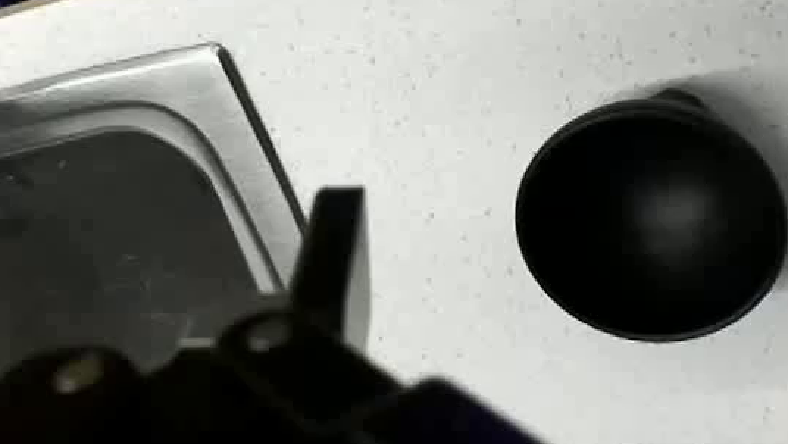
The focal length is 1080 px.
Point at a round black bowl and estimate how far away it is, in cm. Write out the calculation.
Location: (650, 225)
Endpoints: (560, 129), (744, 313)
Span in pixels = √((744 − 560)² + (313 − 129)²) = 260 px
Physical span ≈ 12.1 cm
Distance = focal length × physical span ÷ span in pixels = 1080 × 12.1 ÷ 260 = 50.3 cm
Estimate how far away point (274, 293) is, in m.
0.630
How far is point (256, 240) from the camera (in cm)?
61.4
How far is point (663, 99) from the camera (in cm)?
50.0
